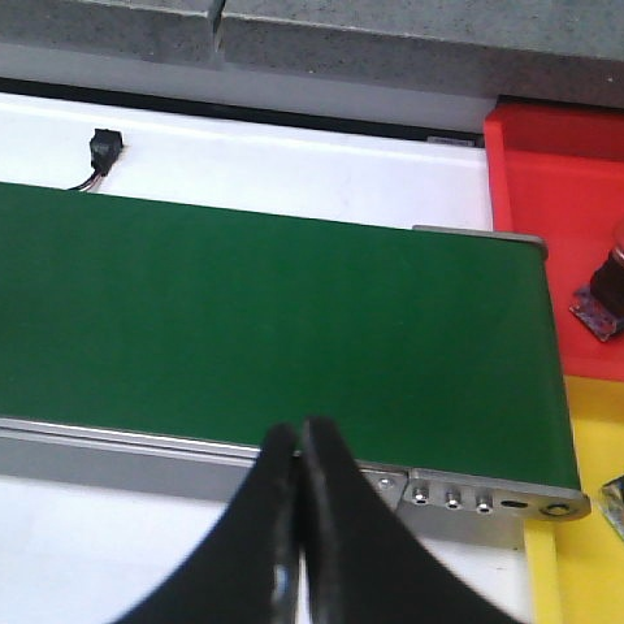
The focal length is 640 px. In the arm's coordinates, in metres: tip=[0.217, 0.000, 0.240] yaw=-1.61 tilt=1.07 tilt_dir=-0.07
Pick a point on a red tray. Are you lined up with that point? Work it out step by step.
Red tray: pixel (560, 247)
Going straight down, the gripper lands: below the image
Offset right in the image ≈ 0.197 m
Offset up in the image ≈ 0.278 m
Image right, in the arm's axes = (cos(yaw), sin(yaw)) = (cos(-1.61), sin(-1.61)) = (-0.039, -0.999)
Image up, in the arm's axes = (-sin(yaw), cos(yaw)) = (0.999, -0.039)
Move = offset right × image right + offset up × image up = 0.197 × (-0.039, -0.999) + 0.278 × (0.999, -0.039) = (0.270, -0.208) m
Goal = tip + move = (0.217, 0.000) + (0.270, -0.208) = (0.487, -0.208) m
Distance to move = √(0.270² + (-0.208)²) = 0.341 m
Lined up (within 0.02 m)? 0.341 ≥ 0.02, so no
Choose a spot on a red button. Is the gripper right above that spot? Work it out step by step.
Red button: pixel (623, 276)
Going straight down, the gripper lands: below the image
Offset right in the image ≈ 0.195 m
Offset up in the image ≈ 0.203 m
Image right, in the arm's axes = (cos(yaw), sin(yaw)) = (cos(-1.61), sin(-1.61)) = (-0.039, -0.999)
Image up, in the arm's axes = (-sin(yaw), cos(yaw)) = (0.999, -0.039)
Move = offset right × image right + offset up × image up = 0.195 × (-0.039, -0.999) + 0.203 × (0.999, -0.039) = (0.195, -0.203) m
Goal = tip + move = (0.217, 0.000) + (0.195, -0.203) = (0.412, -0.203) m
Distance to move = √(0.195² + (-0.203)²) = 0.281 m
Lined up (within 0.02 m)? 0.281 ≥ 0.02, so no
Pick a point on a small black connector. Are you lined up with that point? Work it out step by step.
Small black connector: pixel (103, 146)
Going straight down, the gripper lands: below the image
Offset right in the image ≈ -0.143 m
Offset up in the image ≈ 0.360 m
Image right, in the arm's axes = (cos(yaw), sin(yaw)) = (cos(-1.61), sin(-1.61)) = (-0.039, -0.999)
Image up, in the arm's axes = (-sin(yaw), cos(yaw)) = (0.999, -0.039)
Move = offset right × image right + offset up × image up = -0.143 × (-0.039, -0.999) + 0.360 × (0.999, -0.039) = (0.365, 0.129) m
Goal = tip + move = (0.217, 0.000) + (0.365, 0.129) = (0.582, 0.129) m
Distance to move = √(0.365² + 0.129²) = 0.387 m
Lined up (within 0.02 m)? 0.387 ≥ 0.02, so no
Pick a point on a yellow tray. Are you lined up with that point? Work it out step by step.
Yellow tray: pixel (610, 572)
Going straight down, the gripper lands: below the image
Offset right in the image ≈ 0.162 m
Offset up in the image ≈ 0.054 m
Image right, in the arm's axes = (cos(yaw), sin(yaw)) = (cos(-1.61), sin(-1.61)) = (-0.039, -0.999)
Image up, in the arm's axes = (-sin(yaw), cos(yaw)) = (0.999, -0.039)
Move = offset right × image right + offset up × image up = 0.162 × (-0.039, -0.999) + 0.054 × (0.999, -0.039) = (0.048, -0.164) m
Goal = tip + move = (0.217, 0.000) + (0.048, -0.164) = (0.265, -0.164) m
Distance to move = √(0.048² + (-0.164)²) = 0.171 m
Lined up (within 0.02 m)? 0.171 ≥ 0.02, so no
